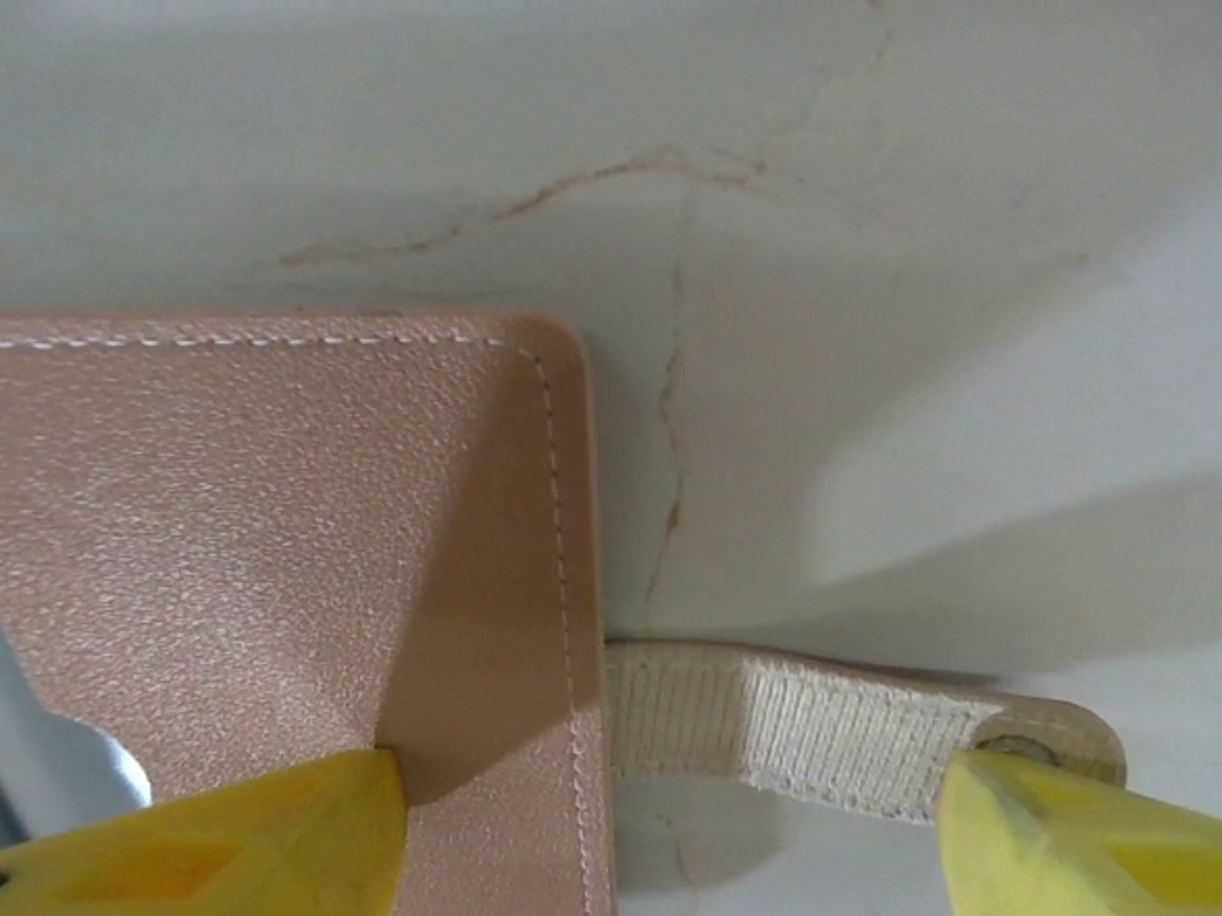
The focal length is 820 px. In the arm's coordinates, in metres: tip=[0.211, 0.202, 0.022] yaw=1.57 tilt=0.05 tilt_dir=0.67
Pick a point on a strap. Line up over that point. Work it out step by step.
Strap: pixel (858, 740)
Going straight down, the gripper lands at: (671, 739)
Error right in the picture ≈ 0.023 m
Error up in the picture ≈ 0.001 m
Picture right, in the arm's axes = (cos(yaw), sin(yaw)) = (cos(1.57), sin(1.57)) = (0.001, 1.000)
Picture up, in the arm's axes = (-sin(yaw), cos(yaw)) = (-1.000, 0.001)
Move = error right × picture right + error up × picture up = 0.023 × (0.001, 1.000) + 0.001 × (-1.000, 0.001) = (-0.001, 0.023) m
Goal = tip + move = (0.211, 0.202) + (-0.001, 0.023) = (0.210, 0.225) m
Distance to move = √((-0.001)² + 0.023²) = 0.023 m
Lined up to begin with (within 0.02 m)? 0.023 ≥ 0.02, so no
